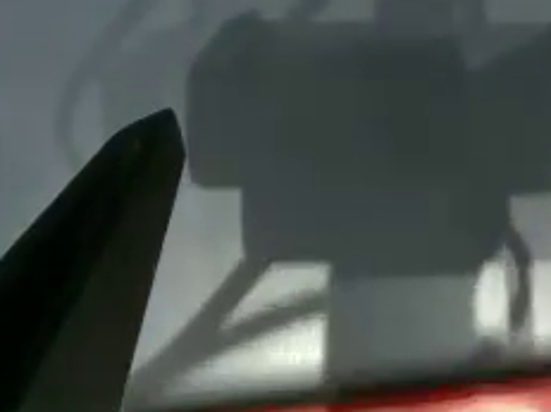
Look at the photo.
**Could you estimate how far point <53, 348> is from the camera in centimetres? No need to be exact. Spell it out.**
nine centimetres

**How far from the camera would you say point <413, 151> is in centimetres? No need to be exact. Spell it out.**
eighteen centimetres

**Can you tell if point <137, 108> is closer to the camera than point <101, 251>? Answer yes or no.**
no

**Depth reading at point <304, 51> in centimetres? No need to be exact. Spell it out.**
eighteen centimetres

